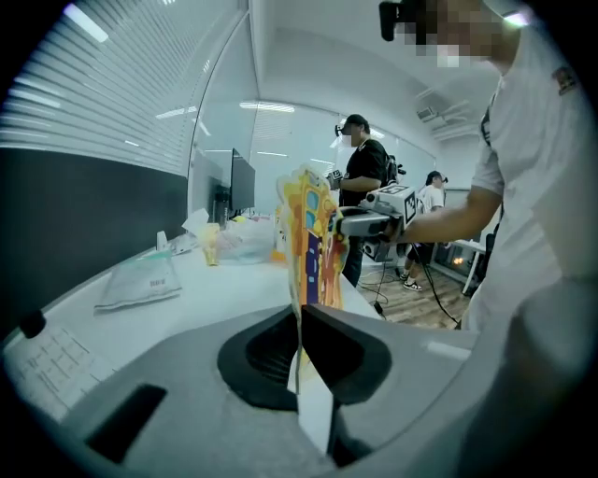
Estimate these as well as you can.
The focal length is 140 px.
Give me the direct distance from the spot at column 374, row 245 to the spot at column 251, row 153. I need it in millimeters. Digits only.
2002
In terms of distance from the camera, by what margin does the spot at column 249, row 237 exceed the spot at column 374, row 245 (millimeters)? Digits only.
156
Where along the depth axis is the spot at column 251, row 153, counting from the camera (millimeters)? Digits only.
1699
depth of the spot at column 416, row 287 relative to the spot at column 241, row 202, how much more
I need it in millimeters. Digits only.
740
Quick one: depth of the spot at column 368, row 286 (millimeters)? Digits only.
1801
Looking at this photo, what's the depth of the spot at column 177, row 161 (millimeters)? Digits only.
415
